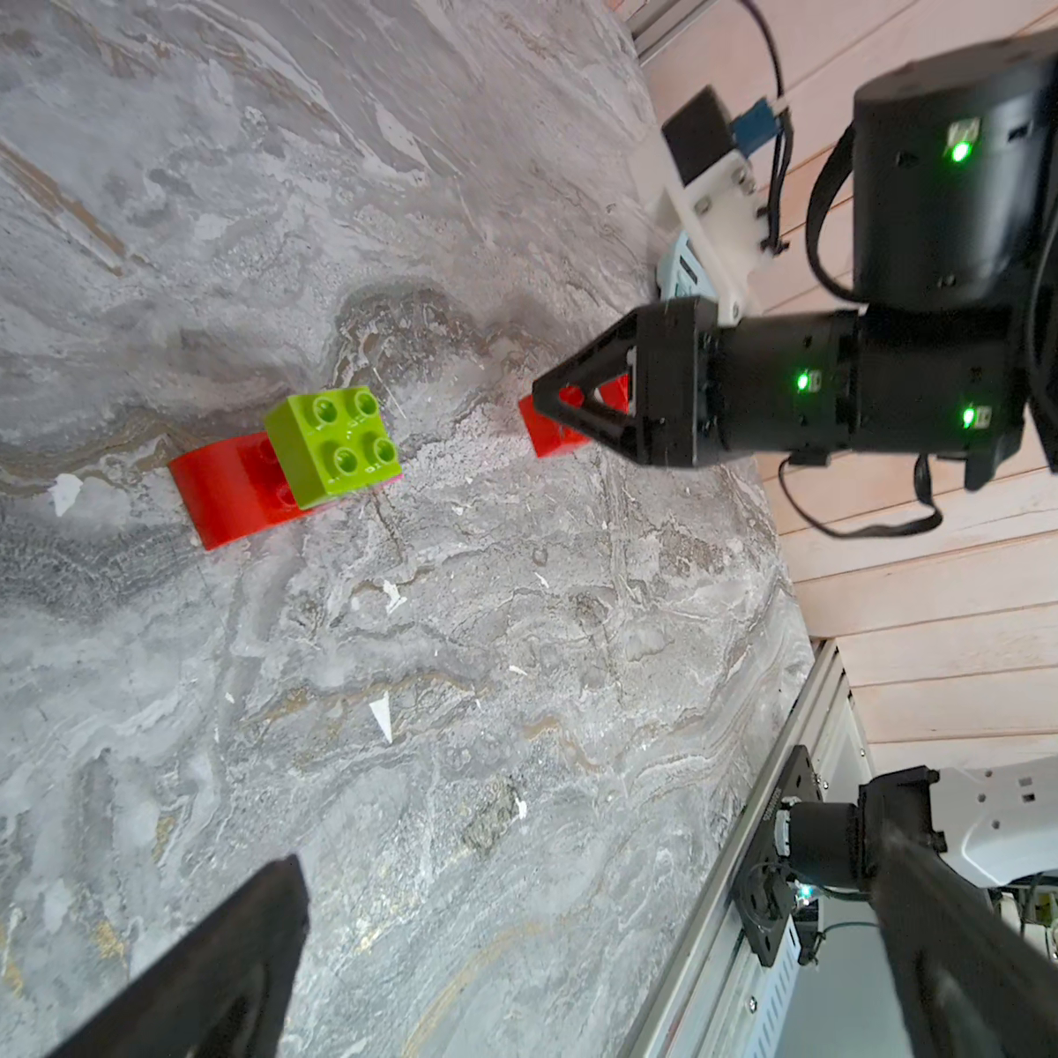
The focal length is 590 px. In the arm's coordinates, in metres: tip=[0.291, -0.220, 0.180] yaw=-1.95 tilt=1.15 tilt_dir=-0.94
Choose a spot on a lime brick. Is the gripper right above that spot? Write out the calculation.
Lime brick: pixel (335, 450)
Spot straight below the gripper: (200, 850)
Gap right in the image ≈ -0.009 m (measured parallel to the ground, though from here the point appears right of the landing spot)
Gap up in the image ≈ 0.109 m
Image right, in the arm's axes = (cos(yaw), sin(yaw)) = (cos(-1.95), sin(-1.95)) = (-0.370, -0.929)
Image up, in the arm's axes = (-sin(yaw), cos(yaw)) = (0.929, -0.370)
Move = gap right · image right + gap up · image up = -0.009 · (-0.370, -0.929) + 0.109 · (0.929, -0.370) = (0.105, -0.032) m
Goal = tip + move = (0.291, -0.220) + (0.105, -0.032) = (0.396, -0.252) m
Length of the move = √(0.105² + (-0.032)²) = 0.110 m
Lined up (within 0.02 m)? 0.110 ≥ 0.02, so no
